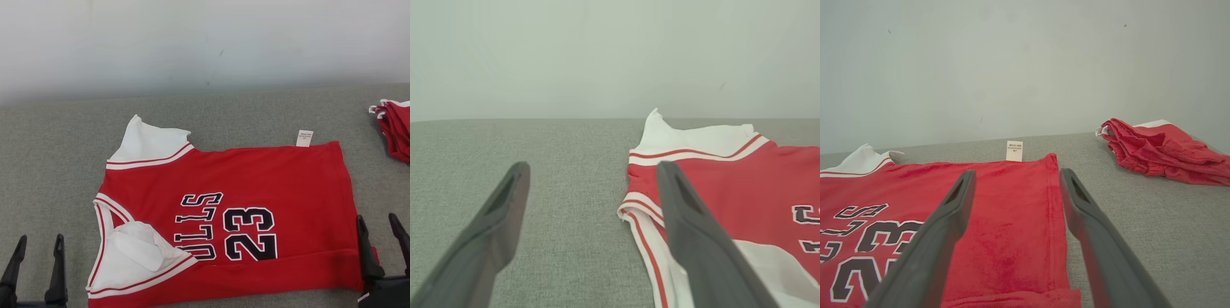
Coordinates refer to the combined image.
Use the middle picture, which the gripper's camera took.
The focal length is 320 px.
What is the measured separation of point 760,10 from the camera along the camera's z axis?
58.3 centimetres

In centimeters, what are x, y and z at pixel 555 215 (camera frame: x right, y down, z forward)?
(-5.0, 5.2, 26.4)

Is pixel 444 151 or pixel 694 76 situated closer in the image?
pixel 444 151

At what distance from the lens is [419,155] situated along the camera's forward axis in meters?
0.35

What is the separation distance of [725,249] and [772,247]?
0.631 ft

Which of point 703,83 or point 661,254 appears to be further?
point 703,83

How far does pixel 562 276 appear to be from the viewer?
216 mm

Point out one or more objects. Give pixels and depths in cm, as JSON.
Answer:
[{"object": "collar", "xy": [638, 211], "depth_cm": 26.0}]

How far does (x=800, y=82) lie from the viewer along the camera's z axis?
0.66m

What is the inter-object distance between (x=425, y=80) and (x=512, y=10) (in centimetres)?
21.0

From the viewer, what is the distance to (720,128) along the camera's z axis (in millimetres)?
383

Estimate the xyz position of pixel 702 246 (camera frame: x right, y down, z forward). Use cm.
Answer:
(2.1, 2.2, 7.6)

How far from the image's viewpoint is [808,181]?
316 mm

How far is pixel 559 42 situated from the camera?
1.856 ft

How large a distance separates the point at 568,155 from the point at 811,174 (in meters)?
0.25

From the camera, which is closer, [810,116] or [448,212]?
[448,212]

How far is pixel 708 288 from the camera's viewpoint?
0.07 m

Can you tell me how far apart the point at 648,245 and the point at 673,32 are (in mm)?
457
